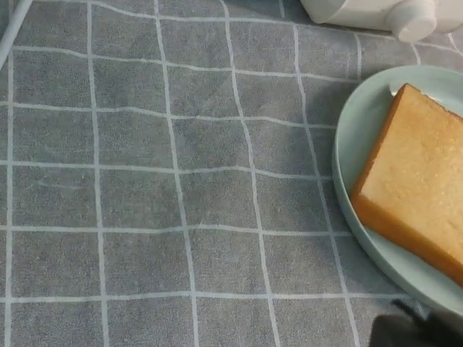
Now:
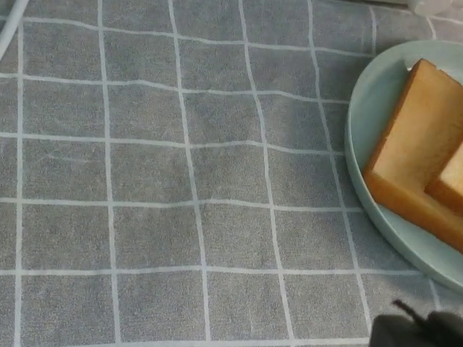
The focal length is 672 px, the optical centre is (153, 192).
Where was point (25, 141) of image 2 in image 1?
[15, 168]
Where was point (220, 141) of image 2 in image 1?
[208, 166]
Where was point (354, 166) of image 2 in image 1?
[341, 189]
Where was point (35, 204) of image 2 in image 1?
[25, 231]
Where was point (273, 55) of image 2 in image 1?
[260, 81]
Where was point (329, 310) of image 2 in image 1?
[319, 334]
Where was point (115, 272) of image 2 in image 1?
[105, 299]
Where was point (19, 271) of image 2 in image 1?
[9, 298]
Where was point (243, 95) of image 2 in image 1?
[231, 121]
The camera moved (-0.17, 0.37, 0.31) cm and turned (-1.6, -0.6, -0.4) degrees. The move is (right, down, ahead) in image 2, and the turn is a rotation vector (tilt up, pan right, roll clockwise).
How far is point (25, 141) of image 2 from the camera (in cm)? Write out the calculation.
Same point in image 1: (15, 168)
Lens distortion: small
With the camera's turn undone = (15, 168) rotated by (1.6, 0.6, 0.4) degrees = (22, 148)
Parallax in y = 148 - 141 = 7 px, too small to triangulate
Estimated depth ≈ 35.8 cm
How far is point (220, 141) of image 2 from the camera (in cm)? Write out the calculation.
Same point in image 1: (208, 166)
Lens distortion: small
With the camera's turn undone = (208, 166) rotated by (1.6, 0.6, 0.4) degrees = (215, 148)
Parallax in y = 148 - 141 = 7 px, too small to triangulate
Estimated depth ≈ 39.3 cm
